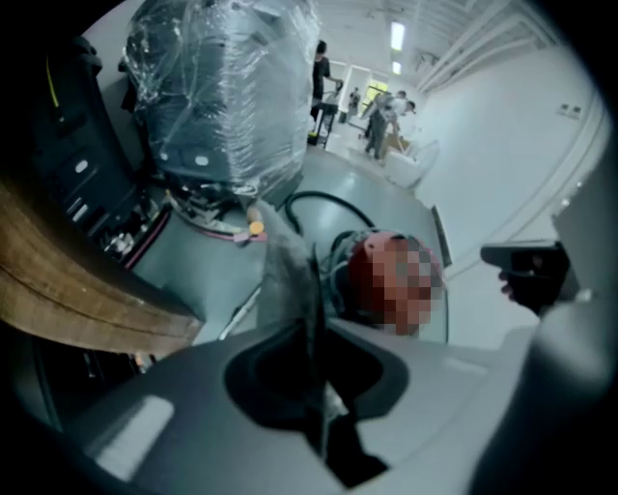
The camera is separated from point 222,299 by 52.8 cm.
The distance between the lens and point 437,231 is 112.7 cm.
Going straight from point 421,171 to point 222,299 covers 294.9 cm.
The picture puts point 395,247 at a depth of 25.1 cm.
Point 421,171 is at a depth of 186.1 cm.
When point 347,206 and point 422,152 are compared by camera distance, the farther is point 422,152.
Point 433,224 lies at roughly 123.0 cm from the camera.
